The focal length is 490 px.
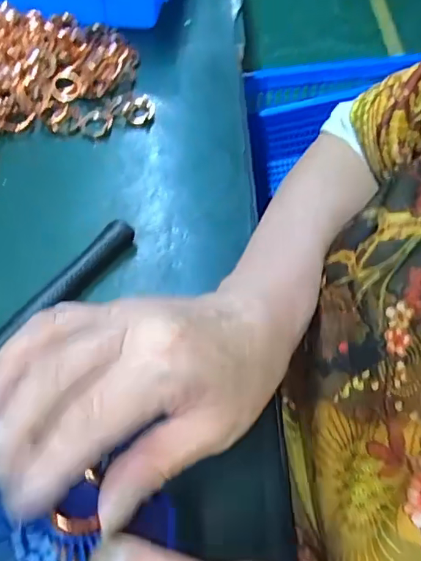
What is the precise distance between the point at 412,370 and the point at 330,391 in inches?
1.93

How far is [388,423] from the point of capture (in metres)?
0.215

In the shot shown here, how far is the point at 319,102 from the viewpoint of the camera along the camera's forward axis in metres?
0.915

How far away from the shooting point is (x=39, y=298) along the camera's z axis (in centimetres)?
33.1

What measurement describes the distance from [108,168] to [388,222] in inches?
10.10

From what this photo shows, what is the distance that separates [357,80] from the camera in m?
1.064

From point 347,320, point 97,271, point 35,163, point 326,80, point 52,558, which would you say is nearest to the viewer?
point 52,558

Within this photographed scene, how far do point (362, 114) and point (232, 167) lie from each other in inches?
4.81

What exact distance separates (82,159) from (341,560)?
34.7cm

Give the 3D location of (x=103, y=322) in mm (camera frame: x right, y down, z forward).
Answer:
(-45, 17, 200)

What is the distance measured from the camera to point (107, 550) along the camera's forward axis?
18.2 centimetres

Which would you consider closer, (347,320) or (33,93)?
(347,320)

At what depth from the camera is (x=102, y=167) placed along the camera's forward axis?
16.39 inches

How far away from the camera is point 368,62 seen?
1045mm

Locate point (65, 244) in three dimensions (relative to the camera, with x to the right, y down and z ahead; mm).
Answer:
(-115, -28, 374)

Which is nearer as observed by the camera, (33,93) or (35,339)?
(35,339)

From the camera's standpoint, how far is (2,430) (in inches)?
7.26

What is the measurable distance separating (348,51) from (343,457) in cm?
186.1

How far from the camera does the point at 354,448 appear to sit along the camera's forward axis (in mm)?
230

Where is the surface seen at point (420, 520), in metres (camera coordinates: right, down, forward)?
(0.076, 0.089, 0.187)

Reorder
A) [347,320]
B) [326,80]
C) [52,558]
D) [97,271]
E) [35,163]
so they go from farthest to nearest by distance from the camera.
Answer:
[326,80] → [35,163] → [97,271] → [347,320] → [52,558]

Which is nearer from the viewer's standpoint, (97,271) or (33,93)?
(97,271)

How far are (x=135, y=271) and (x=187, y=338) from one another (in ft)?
0.587
